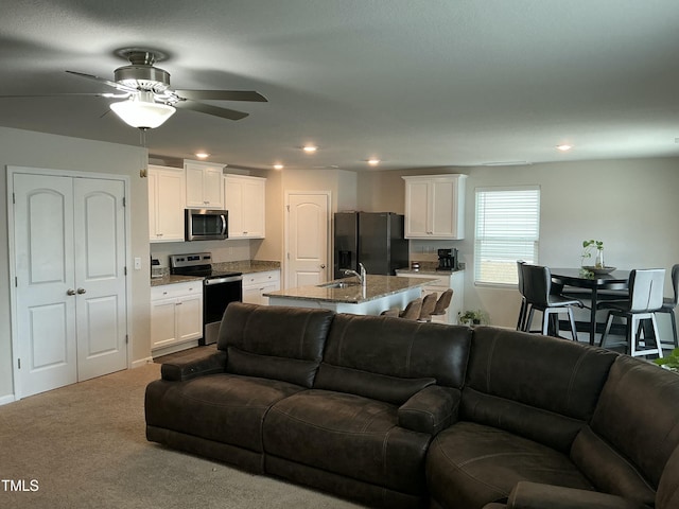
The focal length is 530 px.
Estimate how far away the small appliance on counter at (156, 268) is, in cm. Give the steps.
Edge pixels: (152, 255), (152, 279)
Physical span: about 29.2 cm
Span in pixels = 279 - 255 = 24 px
Depth = focal length * physical span / span in pixels = 530 * 29.2 / 24 = 644.8 cm
